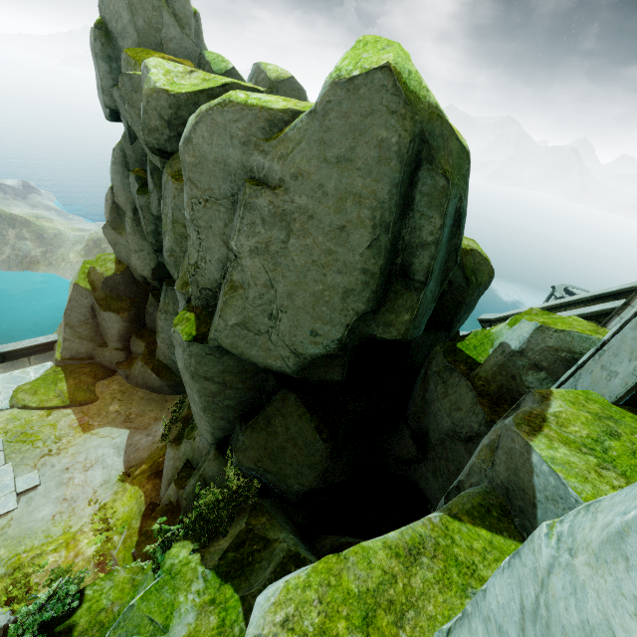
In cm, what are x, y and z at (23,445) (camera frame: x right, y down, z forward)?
(-1443, 621, 1558)

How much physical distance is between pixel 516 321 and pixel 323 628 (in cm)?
730

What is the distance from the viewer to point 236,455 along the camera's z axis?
758 centimetres

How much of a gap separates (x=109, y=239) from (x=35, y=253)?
4000 centimetres

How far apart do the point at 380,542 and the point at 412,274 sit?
397 cm

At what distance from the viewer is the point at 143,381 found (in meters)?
19.4

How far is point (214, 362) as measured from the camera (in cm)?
686

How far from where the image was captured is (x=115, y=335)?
64.4ft

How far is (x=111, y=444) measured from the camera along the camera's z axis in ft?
54.0

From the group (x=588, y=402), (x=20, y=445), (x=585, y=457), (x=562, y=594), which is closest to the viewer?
(x=562, y=594)

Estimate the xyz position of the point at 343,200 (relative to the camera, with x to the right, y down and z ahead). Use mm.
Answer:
(379, -1762, 4758)

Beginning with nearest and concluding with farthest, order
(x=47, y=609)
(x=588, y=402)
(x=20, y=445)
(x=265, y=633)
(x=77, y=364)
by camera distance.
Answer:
(x=265, y=633), (x=588, y=402), (x=47, y=609), (x=20, y=445), (x=77, y=364)

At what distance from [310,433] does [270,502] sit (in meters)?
2.46

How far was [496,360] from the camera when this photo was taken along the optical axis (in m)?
6.27

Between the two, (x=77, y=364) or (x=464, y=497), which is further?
(x=77, y=364)

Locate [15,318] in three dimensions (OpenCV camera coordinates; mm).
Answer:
(-38865, -64, 40844)

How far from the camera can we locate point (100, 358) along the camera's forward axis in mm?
20328

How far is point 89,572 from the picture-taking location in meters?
6.46

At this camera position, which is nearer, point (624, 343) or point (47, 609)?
point (624, 343)

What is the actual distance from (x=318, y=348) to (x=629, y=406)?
4631mm

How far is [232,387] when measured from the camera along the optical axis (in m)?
7.45

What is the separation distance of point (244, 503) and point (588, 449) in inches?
246

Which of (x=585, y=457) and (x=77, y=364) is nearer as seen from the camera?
(x=585, y=457)
